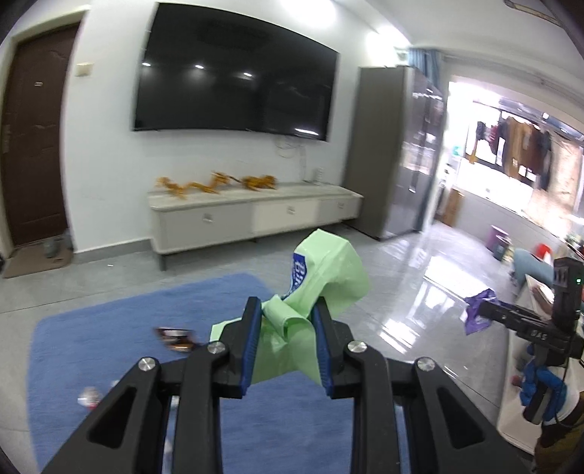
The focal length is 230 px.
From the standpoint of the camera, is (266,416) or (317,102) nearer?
(266,416)

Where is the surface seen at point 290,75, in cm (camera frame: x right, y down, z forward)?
(-0.7, -121.4, 144.3)

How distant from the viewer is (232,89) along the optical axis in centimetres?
125.5

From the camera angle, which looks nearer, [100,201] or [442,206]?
[100,201]

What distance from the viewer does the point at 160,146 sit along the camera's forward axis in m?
1.193

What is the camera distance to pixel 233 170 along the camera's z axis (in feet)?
5.225

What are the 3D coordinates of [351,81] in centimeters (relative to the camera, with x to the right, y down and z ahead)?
(59.8, -155.7, 190.3)

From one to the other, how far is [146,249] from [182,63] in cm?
124.8

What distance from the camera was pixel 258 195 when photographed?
5.017 feet

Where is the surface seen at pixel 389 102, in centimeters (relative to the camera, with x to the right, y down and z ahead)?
(90.1, -124.6, 175.2)

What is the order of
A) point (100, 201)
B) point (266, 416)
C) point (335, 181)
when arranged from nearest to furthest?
point (266, 416) → point (100, 201) → point (335, 181)

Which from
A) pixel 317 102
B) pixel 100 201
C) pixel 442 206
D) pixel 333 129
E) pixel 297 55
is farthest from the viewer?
pixel 442 206

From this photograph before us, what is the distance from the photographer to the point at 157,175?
4.137 ft

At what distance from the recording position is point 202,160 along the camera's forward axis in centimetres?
141.2

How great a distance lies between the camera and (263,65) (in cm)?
128.6

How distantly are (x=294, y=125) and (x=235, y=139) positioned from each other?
0.491 metres

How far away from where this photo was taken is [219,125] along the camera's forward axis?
132.5 centimetres

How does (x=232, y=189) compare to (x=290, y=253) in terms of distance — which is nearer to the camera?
(x=232, y=189)

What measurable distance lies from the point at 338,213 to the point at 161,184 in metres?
1.491

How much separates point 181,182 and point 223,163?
1.041ft

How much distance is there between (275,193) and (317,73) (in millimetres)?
1091

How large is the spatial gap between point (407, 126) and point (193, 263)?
203.4 centimetres

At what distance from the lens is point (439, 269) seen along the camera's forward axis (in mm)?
1855
